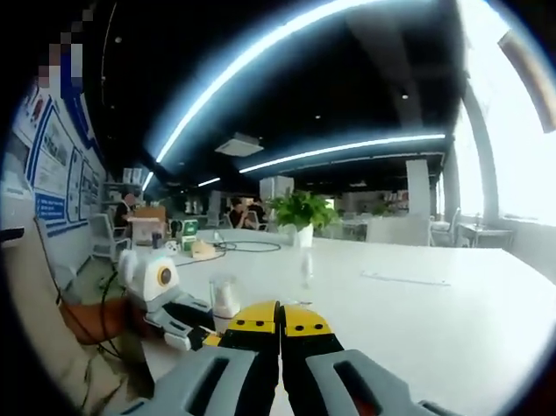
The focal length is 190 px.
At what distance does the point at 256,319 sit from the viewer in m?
0.076

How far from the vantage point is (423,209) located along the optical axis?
3.707 meters

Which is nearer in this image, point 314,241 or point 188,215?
point 314,241

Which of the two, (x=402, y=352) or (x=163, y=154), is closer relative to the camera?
(x=402, y=352)

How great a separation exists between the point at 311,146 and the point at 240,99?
79.87 inches

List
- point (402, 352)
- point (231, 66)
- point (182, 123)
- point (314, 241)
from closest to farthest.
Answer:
1. point (402, 352)
2. point (314, 241)
3. point (231, 66)
4. point (182, 123)

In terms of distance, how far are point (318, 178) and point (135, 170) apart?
531.1 cm

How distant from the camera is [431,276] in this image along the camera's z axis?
39.2 centimetres

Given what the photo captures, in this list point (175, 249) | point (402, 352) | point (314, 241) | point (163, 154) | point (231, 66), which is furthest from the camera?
point (163, 154)

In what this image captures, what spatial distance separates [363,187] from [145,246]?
5326 mm

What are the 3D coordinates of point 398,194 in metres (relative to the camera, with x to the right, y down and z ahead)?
(3.427, -0.406, 4.499)

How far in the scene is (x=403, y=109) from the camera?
2192mm

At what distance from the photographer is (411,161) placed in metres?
3.949

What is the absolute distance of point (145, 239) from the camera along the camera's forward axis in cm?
97.4

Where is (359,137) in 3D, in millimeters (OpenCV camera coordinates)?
(1634, -1466, 3340)

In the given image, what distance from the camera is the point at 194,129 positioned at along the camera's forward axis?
3.223 m

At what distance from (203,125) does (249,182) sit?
100.82 inches

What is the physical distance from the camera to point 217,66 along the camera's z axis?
1752 mm

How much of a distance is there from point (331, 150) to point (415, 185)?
2.510 metres

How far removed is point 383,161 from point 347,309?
5.074m

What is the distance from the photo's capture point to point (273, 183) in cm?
567.7

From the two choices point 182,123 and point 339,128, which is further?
point 339,128

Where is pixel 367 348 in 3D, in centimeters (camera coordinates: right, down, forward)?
(12.4, 19.8, 18.4)
